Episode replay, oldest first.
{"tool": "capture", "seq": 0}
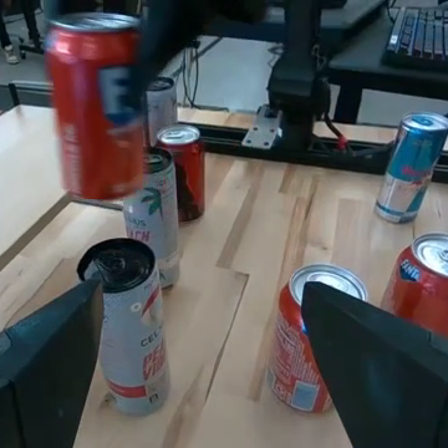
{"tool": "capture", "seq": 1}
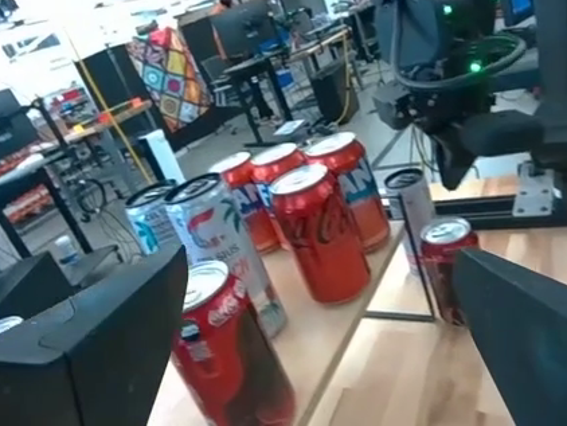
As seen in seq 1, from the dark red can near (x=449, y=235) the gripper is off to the left.
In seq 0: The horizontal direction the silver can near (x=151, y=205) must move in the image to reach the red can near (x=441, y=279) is right.
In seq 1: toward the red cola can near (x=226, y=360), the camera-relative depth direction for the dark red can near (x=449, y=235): closer
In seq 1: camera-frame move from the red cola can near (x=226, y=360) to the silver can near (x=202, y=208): 3.0 cm to the left, 9.0 cm up and 8.1 cm forward
